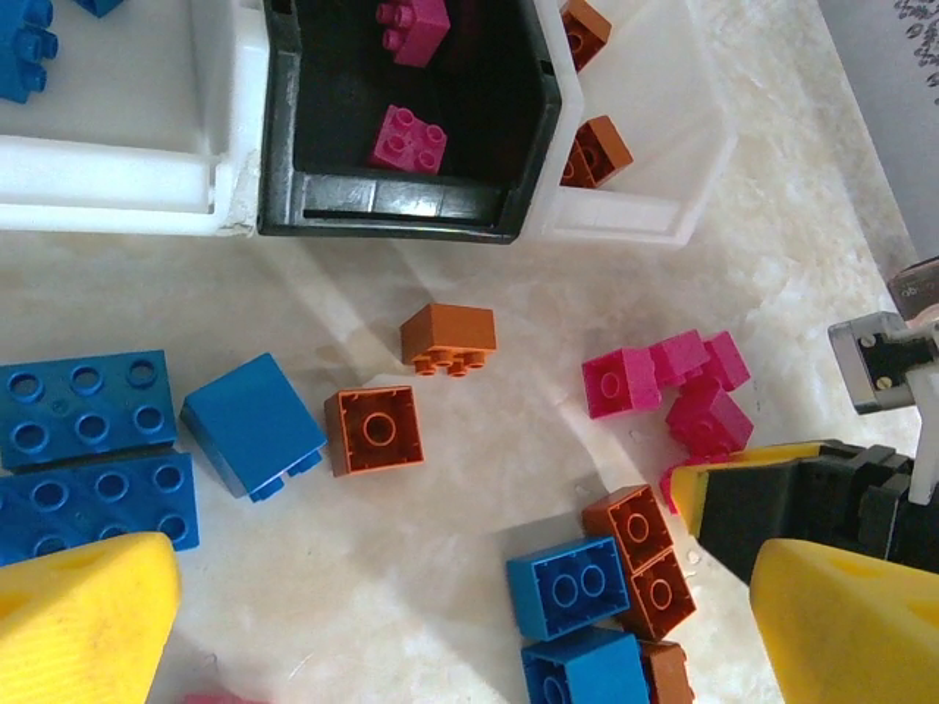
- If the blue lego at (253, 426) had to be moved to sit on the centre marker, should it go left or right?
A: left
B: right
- B
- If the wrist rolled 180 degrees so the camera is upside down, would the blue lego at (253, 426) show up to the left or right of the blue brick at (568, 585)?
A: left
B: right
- B
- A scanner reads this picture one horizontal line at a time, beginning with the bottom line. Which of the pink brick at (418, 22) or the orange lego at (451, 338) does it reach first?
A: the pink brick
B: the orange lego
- B
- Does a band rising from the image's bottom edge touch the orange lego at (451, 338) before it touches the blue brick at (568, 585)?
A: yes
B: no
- B
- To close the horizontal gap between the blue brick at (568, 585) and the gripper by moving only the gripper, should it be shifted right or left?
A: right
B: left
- A
